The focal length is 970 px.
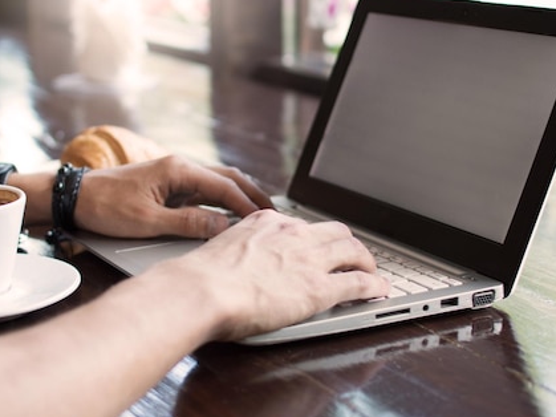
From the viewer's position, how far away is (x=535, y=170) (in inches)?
31.6

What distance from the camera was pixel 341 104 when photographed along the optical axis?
3.32ft

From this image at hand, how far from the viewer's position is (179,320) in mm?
621

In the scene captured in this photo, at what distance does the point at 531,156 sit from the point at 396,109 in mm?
178

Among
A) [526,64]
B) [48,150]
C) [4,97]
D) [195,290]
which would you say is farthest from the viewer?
[4,97]

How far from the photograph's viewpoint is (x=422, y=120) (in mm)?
925

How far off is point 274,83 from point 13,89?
56 cm

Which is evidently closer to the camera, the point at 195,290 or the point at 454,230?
the point at 195,290

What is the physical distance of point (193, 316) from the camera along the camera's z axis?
0.63 m

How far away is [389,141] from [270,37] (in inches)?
54.1

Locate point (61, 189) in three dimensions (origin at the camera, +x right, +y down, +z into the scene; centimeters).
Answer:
(-21, -2, 92)

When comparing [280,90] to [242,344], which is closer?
[242,344]

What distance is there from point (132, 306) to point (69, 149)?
0.53 metres

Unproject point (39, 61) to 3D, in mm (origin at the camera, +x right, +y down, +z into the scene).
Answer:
(-591, -363, 2371)

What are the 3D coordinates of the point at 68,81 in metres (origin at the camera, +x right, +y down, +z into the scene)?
(-0.44, -0.27, 2.02)

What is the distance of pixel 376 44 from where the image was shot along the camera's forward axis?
0.99 meters

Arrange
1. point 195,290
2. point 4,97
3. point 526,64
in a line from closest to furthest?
1. point 195,290
2. point 526,64
3. point 4,97

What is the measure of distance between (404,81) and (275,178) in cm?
33

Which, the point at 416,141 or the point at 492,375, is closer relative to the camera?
the point at 492,375

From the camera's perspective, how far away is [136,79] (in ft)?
6.64

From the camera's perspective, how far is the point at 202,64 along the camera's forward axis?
239 cm

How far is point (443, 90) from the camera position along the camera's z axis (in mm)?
910

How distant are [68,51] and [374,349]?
78.6 inches
